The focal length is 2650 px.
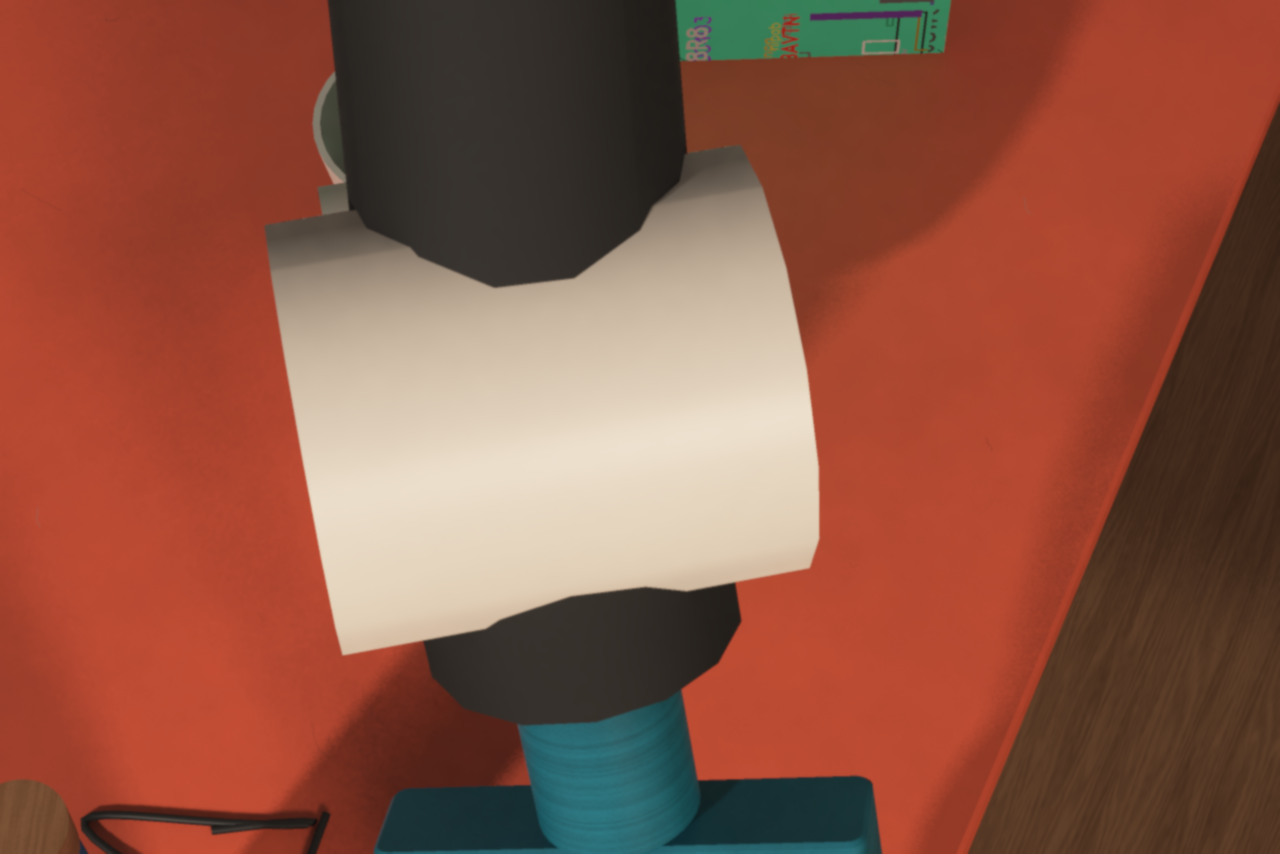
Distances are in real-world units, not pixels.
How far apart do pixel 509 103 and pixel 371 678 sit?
0.482m

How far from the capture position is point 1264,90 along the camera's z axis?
3.920 feet

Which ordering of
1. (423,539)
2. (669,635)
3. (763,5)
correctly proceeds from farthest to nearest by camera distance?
(763,5) → (669,635) → (423,539)

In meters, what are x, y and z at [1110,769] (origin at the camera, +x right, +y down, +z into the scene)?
(0.307, 0.223, 1.726)

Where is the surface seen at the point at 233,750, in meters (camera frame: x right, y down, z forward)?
(-0.157, 0.125, 1.024)

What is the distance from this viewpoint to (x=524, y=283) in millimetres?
604

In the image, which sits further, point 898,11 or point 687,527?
point 898,11

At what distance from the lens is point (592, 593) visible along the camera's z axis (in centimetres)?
63.2

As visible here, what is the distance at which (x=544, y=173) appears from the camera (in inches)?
23.60

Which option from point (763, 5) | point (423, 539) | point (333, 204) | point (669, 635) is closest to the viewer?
point (423, 539)

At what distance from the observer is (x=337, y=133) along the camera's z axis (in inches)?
43.57

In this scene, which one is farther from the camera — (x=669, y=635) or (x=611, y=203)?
(x=669, y=635)

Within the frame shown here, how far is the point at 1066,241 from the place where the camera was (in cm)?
115.1

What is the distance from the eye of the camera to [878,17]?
1185mm

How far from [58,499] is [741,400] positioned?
0.549 meters

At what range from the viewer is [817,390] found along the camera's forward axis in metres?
1.110

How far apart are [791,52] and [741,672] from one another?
12.36 inches

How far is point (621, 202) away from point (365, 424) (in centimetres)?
7.8

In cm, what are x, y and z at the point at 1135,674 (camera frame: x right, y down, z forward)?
(33.0, 16.5, 176.3)

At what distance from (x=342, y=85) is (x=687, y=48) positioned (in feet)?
1.930

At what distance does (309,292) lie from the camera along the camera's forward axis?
0.603m

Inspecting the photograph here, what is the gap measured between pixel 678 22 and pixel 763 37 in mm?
40

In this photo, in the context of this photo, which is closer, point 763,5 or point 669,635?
point 669,635
